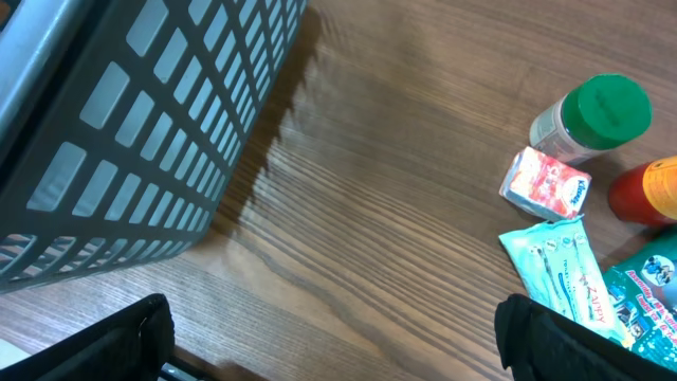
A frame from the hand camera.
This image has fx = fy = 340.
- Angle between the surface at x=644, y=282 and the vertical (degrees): 88 deg
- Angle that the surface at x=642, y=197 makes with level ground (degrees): 90 deg
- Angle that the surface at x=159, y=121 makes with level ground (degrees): 84 deg
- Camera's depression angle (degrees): 76 deg
